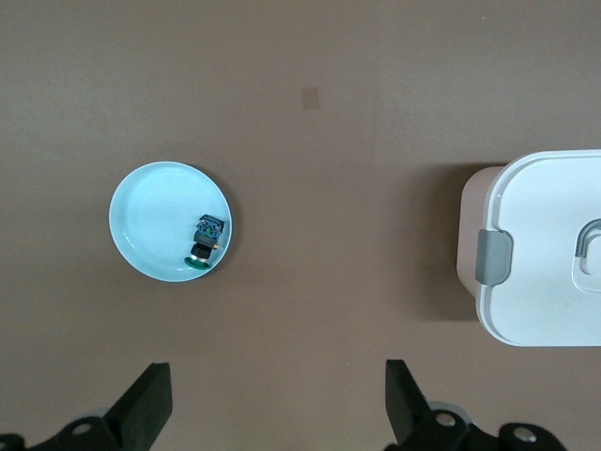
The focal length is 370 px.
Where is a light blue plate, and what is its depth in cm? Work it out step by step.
Position in the image: (160, 202)
Endpoints: (109, 221), (231, 221)
Apparent size = 231 − 109 = 122 px
True size ≈ 18.4 cm
Distance from the camera = focal length × true size ÷ apparent size = 370 × 18.4 ÷ 122 = 55.8 cm
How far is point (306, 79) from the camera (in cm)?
52.1
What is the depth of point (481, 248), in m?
0.421
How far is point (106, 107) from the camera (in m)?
0.529
